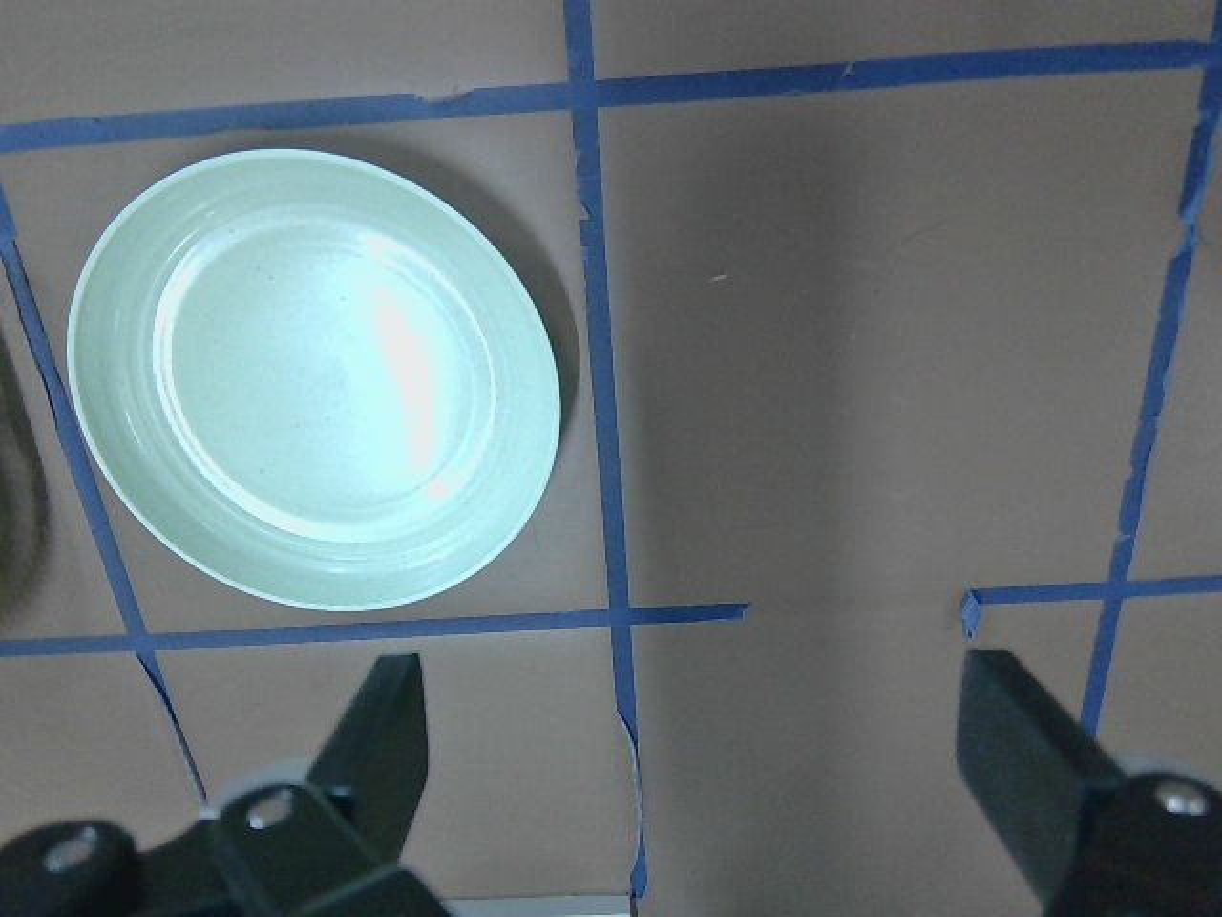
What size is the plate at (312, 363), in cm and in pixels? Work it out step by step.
True size: about 19.6 cm
Edges: (94, 248), (531, 511)
Size in pixels = sqrt((531 - 94)^2 + (511 - 248)^2) = 510 px
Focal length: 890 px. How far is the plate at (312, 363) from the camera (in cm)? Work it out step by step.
Distance = focal length * true size / size in pixels = 890 * 19.6 / 510 = 34.2 cm
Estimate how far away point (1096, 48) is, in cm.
33.0
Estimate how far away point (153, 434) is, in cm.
38.1
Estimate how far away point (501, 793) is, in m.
0.48
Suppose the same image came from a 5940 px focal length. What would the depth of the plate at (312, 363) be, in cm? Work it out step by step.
Distance = focal length * true size / size in pixels = 5940 * 19.6 / 510 = 228.3 cm
